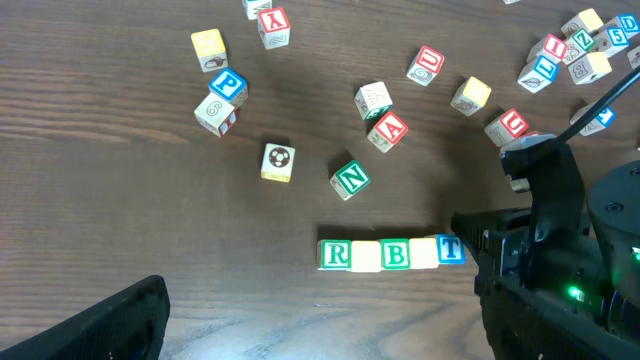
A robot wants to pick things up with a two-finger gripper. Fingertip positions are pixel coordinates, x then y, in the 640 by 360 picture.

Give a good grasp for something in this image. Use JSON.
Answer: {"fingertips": [[402, 60], [439, 80]]}

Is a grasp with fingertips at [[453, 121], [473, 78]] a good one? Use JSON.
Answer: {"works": true}

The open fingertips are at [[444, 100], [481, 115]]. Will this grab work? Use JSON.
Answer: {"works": true}

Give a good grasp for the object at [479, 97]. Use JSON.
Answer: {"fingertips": [[447, 89], [482, 111]]}

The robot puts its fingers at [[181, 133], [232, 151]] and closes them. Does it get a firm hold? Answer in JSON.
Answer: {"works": false, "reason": "slips"}

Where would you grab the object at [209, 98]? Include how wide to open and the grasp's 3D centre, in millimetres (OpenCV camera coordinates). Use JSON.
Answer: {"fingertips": [[199, 97], [248, 116]], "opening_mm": 57, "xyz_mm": [-108, -80, 357]}

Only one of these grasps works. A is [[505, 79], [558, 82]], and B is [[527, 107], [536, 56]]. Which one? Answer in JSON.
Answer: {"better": "A", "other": "finger_hits_object"}

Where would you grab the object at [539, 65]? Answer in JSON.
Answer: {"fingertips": [[515, 44], [558, 84]]}

